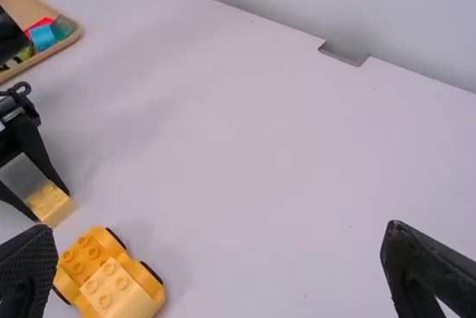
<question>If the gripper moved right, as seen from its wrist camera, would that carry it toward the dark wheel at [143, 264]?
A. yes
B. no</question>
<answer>B</answer>
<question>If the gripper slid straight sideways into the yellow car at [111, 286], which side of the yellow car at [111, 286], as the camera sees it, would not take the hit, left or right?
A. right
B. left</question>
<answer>B</answer>
